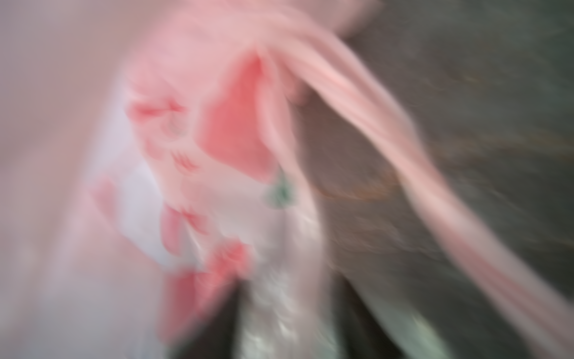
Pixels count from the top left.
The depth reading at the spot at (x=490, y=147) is 0.07 m.
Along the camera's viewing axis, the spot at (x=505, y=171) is 0.07 m out.
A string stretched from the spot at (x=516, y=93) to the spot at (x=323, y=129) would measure 0.09 m.
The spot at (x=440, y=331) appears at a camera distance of 0.08 m.
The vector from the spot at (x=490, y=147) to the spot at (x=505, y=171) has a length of 0.01 m.
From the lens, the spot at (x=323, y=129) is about 0.14 m away.
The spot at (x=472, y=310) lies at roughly 0.08 m from the camera.
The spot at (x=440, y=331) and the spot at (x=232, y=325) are 0.09 m apart.
